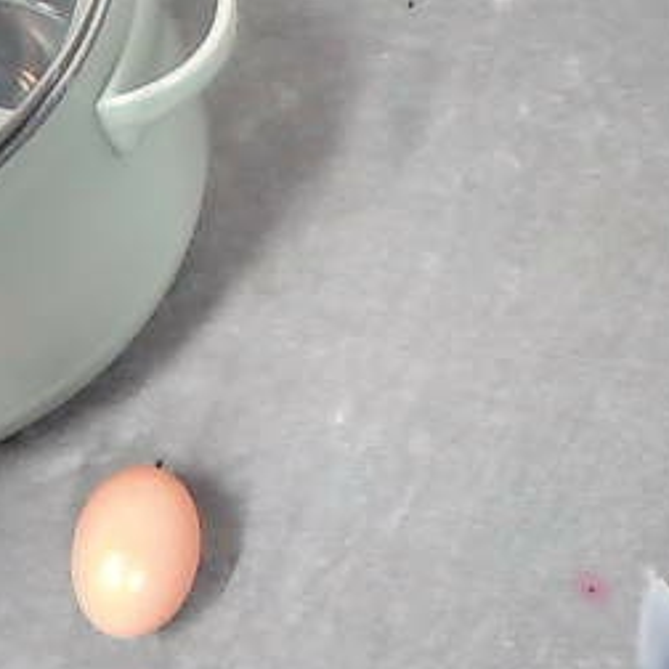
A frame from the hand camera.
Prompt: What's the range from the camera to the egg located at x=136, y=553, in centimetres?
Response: 38.5 centimetres

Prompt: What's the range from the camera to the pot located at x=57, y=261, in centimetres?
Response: 38.0 centimetres

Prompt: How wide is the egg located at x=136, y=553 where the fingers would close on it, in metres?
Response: 0.043 metres

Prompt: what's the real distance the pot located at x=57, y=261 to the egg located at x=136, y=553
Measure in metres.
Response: 0.097 metres

